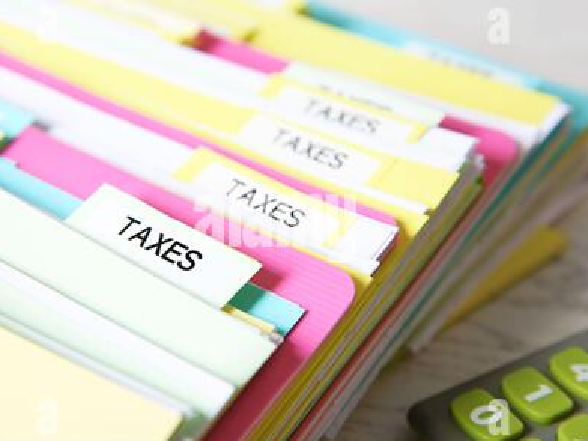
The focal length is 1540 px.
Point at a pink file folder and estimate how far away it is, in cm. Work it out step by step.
Pixel: (274, 273)
Endpoints: (30, 128), (310, 354)
Size in pixels = √((310 - 30)² + (354 - 128)²) = 360 px
Real size ≈ 14.8 cm
Depth = focal length × real size / size in pixels = 1540 × 14.8 / 360 = 63.3 cm
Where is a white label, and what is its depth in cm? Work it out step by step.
Pixel: (164, 246)
Endpoints: (81, 206), (244, 285)
Size in pixels = √((244 - 81)² + (285 - 206)²) = 181 px
Real size ≈ 7.4 cm
Depth = focal length × real size / size in pixels = 1540 × 7.4 / 181 = 63.0 cm
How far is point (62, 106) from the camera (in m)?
0.717
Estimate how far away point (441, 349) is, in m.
0.747
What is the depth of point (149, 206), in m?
0.643
